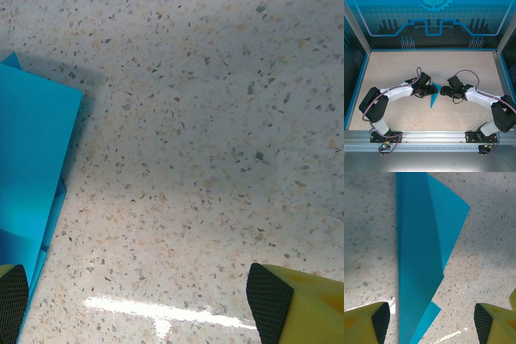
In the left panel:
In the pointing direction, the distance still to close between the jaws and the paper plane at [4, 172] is 8.6cm.
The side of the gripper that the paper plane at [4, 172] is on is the left.
